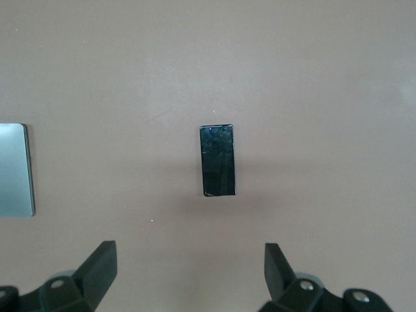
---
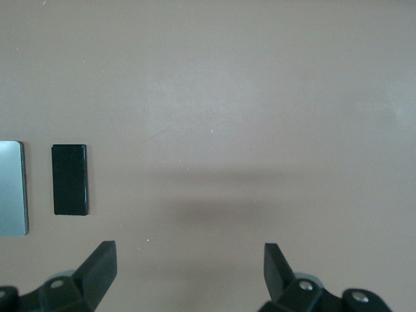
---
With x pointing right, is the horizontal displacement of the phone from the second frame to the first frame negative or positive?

positive

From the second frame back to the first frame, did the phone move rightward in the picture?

yes

